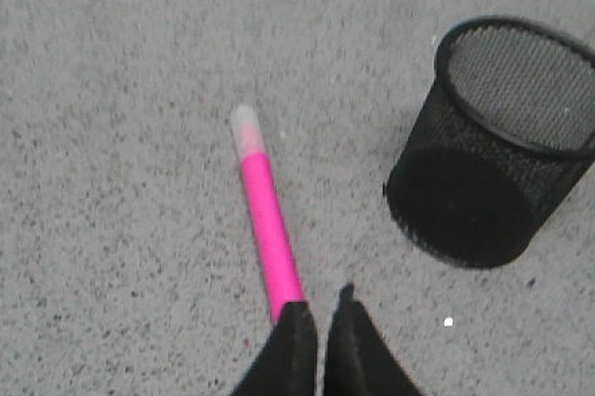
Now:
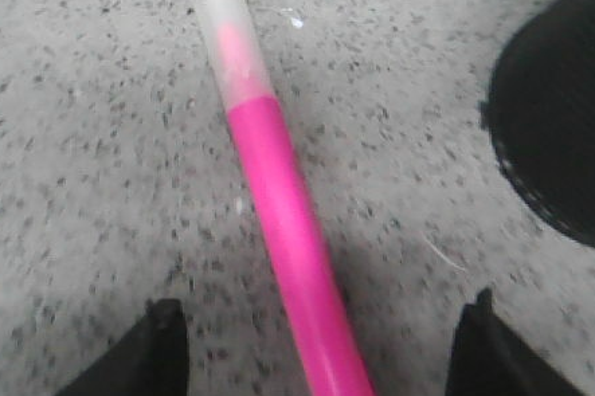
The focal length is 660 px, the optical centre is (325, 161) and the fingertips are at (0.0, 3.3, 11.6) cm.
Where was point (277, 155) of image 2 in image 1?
[265, 181]
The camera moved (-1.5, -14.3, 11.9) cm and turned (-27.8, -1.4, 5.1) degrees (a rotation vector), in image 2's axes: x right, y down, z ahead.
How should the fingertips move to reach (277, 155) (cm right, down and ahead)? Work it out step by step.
In image 1: (265, 181)
Lens distortion: small
Without the rotation = (265, 181) rotated by (27.8, 1.4, -5.1) degrees = (262, -156)
Parallax in y = -156 - 155 = -311 px
Pixels from centre = -156 - 161 = -317 px
Depth = (focal length * move down - pixels from centre * move ahead) / parallax = (660 * (-14.3) - (-317) * 11.9) / (-311) = (-9438 - (-3772.3)) / (-311) = -5665.7 / (-311) = 18.2 cm
Right of the camera = (x - centre x) * depth / focal length = (277 - 325) * 18.2 / 660 = -1.3 cm
Down from the camera = (y - centre y) * depth / focal length = (155 - 161) * 18.2 / 660 = -0.2 cm
Offset = (right, down, depth) - fingertips = (-1.3, -0.2, 18.2) - (0.0, 3.3, 11.6) = (-1.3, -3.5, 6.6) cm
Would closing now pinch that exact spot? no
